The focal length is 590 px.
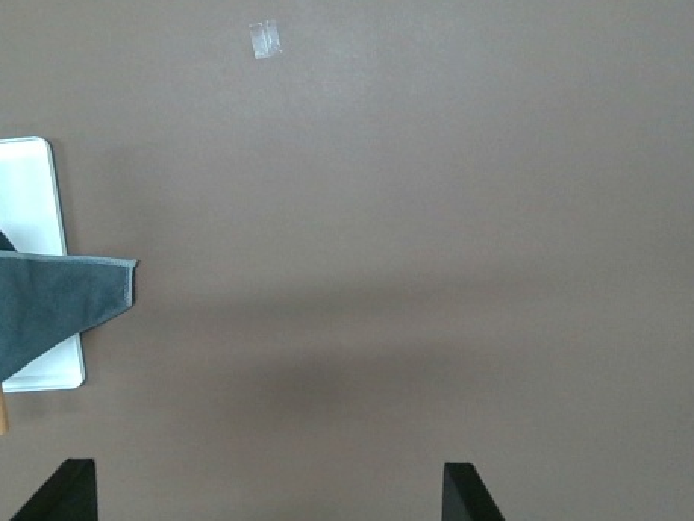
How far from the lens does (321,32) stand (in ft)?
1.687

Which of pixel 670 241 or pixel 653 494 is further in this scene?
pixel 653 494

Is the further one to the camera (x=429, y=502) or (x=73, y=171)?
(x=429, y=502)

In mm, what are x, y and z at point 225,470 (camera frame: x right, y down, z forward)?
(-123, 210, 583)

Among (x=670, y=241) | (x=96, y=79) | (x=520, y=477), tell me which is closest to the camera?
(x=96, y=79)

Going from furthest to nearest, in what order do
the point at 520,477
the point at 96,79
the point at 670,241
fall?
the point at 520,477, the point at 670,241, the point at 96,79

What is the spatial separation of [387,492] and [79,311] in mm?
346

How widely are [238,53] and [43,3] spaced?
0.596 feet

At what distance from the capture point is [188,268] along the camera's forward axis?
54.8 cm

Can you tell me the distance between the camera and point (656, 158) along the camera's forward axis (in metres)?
0.541

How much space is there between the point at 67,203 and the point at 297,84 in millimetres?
243

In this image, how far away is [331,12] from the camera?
51.1 cm

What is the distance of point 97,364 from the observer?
0.562 meters

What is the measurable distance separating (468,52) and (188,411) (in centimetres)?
42.7

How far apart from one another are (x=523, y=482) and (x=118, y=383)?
1.347 feet

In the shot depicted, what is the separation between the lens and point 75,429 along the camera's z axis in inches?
22.55

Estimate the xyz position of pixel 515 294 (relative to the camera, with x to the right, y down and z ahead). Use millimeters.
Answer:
(157, 32, 559)

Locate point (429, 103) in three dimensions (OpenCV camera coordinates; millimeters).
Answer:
(73, -140, 527)

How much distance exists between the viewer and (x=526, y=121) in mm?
532

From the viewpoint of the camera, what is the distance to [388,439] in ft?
1.907

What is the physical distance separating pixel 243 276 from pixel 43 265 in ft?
0.571

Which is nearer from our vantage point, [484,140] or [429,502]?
[484,140]

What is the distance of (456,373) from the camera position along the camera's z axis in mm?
571
